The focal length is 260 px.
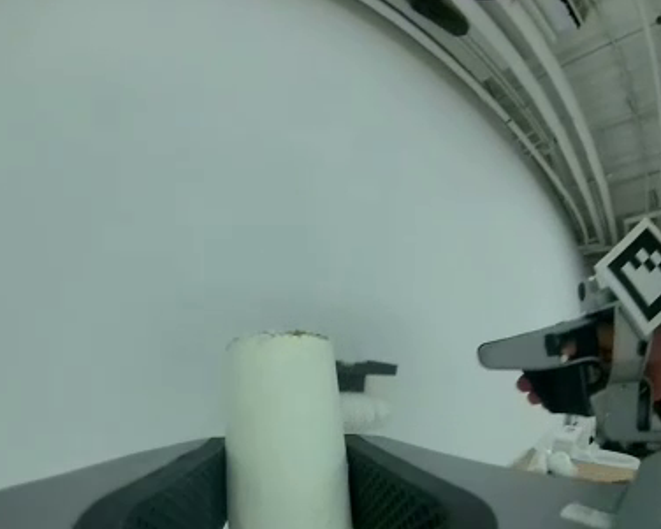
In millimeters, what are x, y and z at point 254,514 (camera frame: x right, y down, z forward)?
(-26, 94, 71)

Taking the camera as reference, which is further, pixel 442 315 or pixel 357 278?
pixel 442 315

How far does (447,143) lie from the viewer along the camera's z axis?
1.03 m

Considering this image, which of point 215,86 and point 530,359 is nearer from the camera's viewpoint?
point 530,359

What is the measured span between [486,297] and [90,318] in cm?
112.0

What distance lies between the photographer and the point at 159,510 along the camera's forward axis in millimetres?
45

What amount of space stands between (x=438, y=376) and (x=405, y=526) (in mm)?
711

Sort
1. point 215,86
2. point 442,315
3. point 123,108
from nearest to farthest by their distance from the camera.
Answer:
point 123,108 → point 215,86 → point 442,315

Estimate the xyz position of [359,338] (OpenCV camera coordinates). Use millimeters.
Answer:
(64, 155, 548)

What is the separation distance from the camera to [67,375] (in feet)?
0.82

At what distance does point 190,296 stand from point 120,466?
366 millimetres

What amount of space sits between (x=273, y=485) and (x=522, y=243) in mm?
1640

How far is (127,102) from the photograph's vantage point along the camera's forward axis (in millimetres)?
395

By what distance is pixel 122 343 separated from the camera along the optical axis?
1.010 ft

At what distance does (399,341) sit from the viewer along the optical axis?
614 millimetres

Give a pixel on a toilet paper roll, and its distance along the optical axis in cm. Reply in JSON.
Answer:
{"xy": [285, 438], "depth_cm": 8.4}

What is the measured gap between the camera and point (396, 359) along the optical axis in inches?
23.45

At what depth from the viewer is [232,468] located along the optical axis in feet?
0.27
